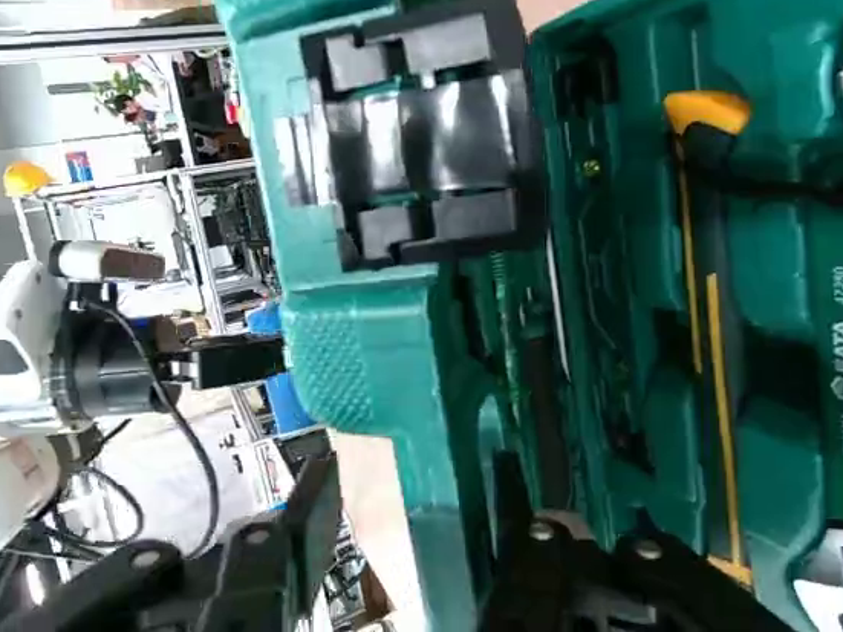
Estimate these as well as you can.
- Straight-line distance, gripper fingertips to the toolbox located at 618,245? Measure in mm. No need to be exact.
- 203 mm.
